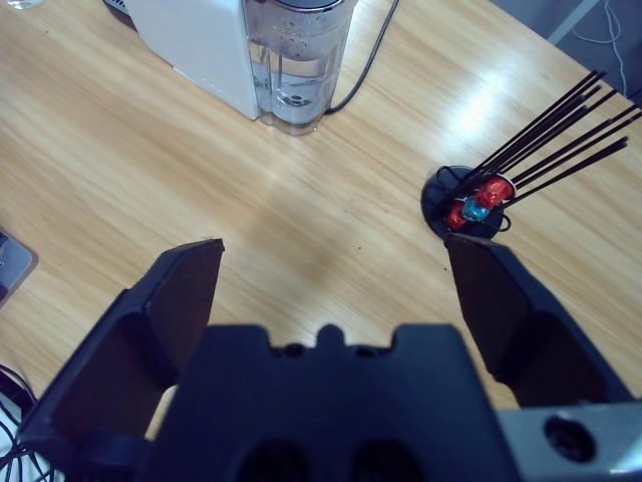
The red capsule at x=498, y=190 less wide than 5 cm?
Yep.

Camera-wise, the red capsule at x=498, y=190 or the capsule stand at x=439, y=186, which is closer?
The red capsule.

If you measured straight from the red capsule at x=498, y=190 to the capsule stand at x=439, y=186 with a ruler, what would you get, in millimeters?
100 mm.

